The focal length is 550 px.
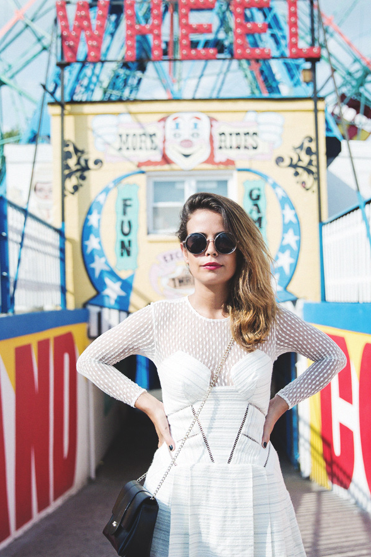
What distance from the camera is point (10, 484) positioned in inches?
205

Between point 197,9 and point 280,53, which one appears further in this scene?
point 280,53

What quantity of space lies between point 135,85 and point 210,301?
61.7 ft

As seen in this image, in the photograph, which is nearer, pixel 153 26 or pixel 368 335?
pixel 368 335

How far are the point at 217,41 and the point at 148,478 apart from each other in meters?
17.5

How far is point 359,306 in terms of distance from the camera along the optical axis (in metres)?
5.77

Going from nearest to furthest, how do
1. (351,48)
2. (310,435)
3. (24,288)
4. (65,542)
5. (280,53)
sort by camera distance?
(65,542) < (24,288) < (310,435) < (280,53) < (351,48)

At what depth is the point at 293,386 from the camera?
2.06 m

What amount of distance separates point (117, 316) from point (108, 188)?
197 cm

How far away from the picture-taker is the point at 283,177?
27.8 ft

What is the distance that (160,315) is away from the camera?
1907 millimetres

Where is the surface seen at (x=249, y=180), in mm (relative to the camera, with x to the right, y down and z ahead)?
(992, -1510, 8473)

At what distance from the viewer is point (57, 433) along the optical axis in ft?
22.5

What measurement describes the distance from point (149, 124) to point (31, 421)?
4.86 m

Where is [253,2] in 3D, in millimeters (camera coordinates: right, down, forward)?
(1085, -4385, 8694)

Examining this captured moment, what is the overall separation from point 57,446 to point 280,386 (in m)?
5.63

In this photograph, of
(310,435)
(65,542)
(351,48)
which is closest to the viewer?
(65,542)

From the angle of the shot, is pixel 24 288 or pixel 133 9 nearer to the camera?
pixel 24 288

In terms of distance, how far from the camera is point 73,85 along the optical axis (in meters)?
11.6

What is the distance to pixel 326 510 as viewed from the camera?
6106 millimetres

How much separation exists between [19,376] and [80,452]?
286 cm

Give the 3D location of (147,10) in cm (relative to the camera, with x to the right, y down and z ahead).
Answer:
(-125, -883, 1813)

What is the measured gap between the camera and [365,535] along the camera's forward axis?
4.96m
